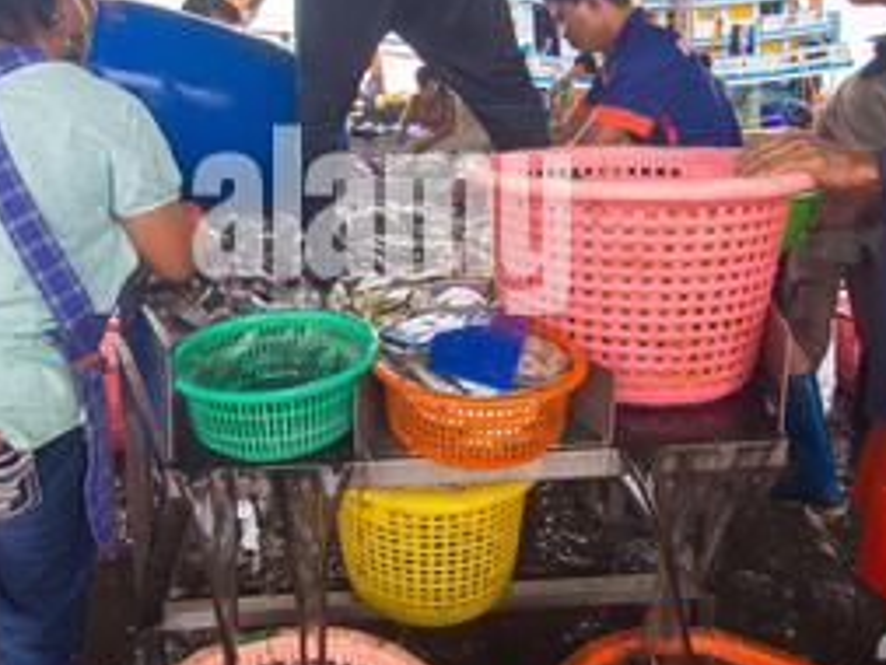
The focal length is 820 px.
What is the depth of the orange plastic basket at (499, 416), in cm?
127.9
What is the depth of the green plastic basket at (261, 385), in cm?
134.8
